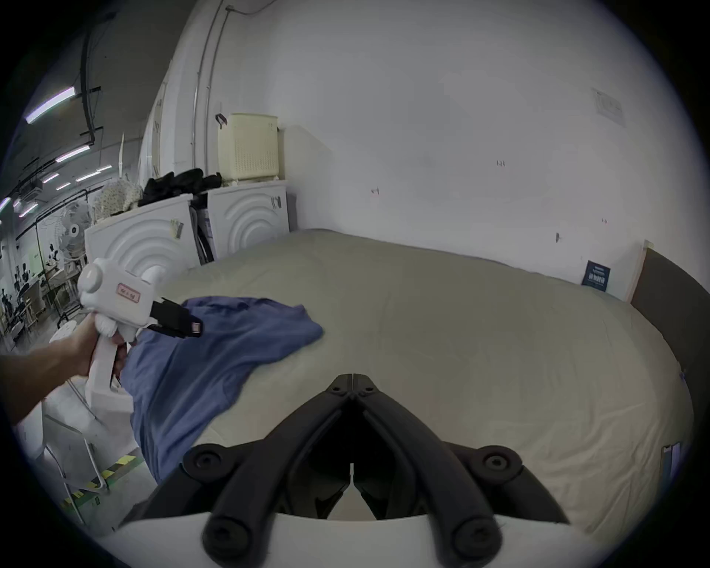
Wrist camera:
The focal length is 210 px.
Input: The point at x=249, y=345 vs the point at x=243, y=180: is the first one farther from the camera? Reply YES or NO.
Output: NO
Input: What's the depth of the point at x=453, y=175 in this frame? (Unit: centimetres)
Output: 84.0
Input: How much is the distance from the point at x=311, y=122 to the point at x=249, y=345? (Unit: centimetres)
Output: 137.6
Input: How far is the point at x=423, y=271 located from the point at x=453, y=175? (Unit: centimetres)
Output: 54.1
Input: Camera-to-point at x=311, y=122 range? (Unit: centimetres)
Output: 108.7
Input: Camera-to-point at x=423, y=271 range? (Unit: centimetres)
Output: 70.7
